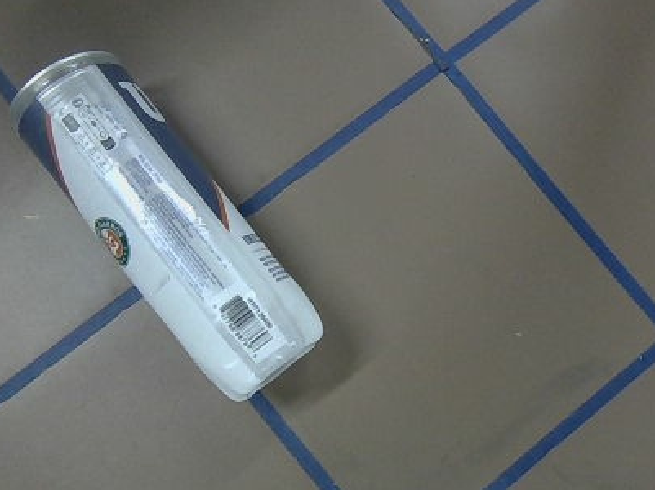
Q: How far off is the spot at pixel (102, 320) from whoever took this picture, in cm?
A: approx. 50.0 centimetres
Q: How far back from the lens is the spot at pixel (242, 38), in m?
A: approx. 0.529 metres
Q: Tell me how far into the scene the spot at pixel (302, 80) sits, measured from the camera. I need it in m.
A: approx. 0.523 metres
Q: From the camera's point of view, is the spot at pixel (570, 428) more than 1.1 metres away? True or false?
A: false
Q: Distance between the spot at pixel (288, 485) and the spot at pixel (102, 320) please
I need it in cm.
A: approx. 15.9 centimetres
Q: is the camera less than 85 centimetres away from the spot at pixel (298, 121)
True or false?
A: true
